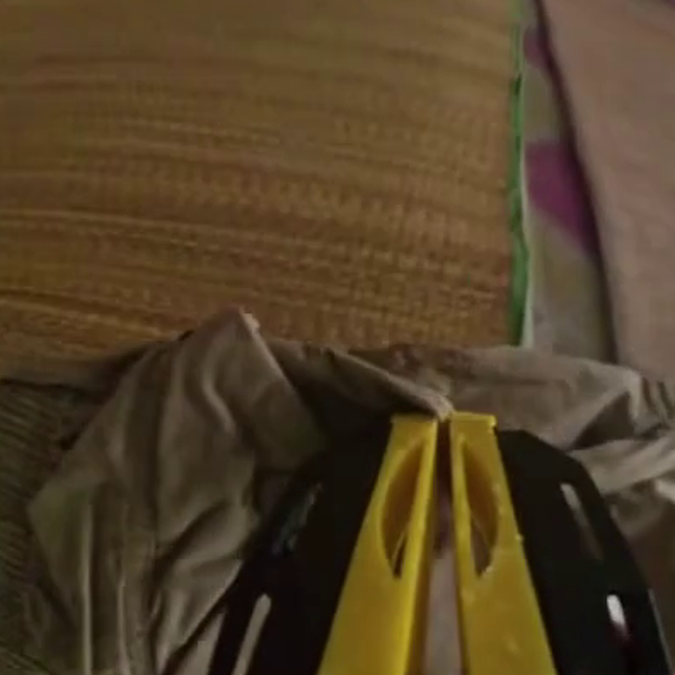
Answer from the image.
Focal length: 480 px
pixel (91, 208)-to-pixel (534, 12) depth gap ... 15.0 inches
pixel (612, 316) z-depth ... 14.8 inches
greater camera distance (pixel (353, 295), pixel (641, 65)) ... pixel (641, 65)
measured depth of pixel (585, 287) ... 15.6 inches
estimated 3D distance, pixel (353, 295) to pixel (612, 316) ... 9.0 inches
